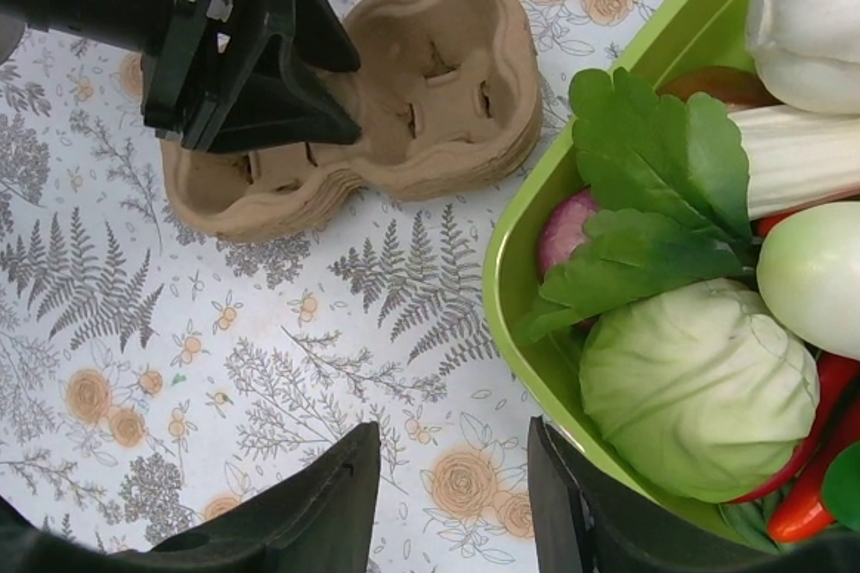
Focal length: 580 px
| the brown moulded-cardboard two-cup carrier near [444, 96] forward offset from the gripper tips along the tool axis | 25cm. |
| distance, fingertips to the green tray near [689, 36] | 24cm. |
